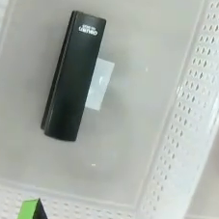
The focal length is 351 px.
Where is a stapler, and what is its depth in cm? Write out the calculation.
Location: (73, 75)
Endpoints: (57, 138), (88, 15)
Span in the image = √((88 − 57)² + (138 − 15)²) = 127 px
Actual span ≈ 10.8 cm
Distance from the camera = focal length × actual span / span in the image = 351 × 10.8 / 127 = 29.8 cm
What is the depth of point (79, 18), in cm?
29.2
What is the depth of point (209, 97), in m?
0.31
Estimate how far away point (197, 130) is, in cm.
31.5
